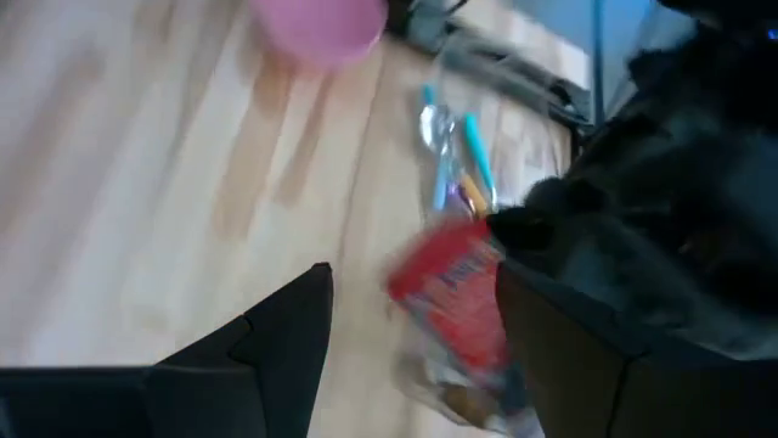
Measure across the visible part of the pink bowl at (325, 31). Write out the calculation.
Actual size ≈ 12.8 cm
Edges: (265, 33), (381, 33)
Size in the image = 381 - 265 = 116 px
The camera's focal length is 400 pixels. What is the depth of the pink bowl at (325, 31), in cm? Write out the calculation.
Depth = focal length · actual size / size in the image = 400 · 12.8 / 116 = 44.1 cm
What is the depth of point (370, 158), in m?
0.49
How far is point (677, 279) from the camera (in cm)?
12.2
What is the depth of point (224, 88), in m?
0.43
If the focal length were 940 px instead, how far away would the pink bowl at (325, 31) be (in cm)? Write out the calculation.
Depth = focal length · actual size / size in the image = 940 · 12.8 / 116 = 103.7 cm
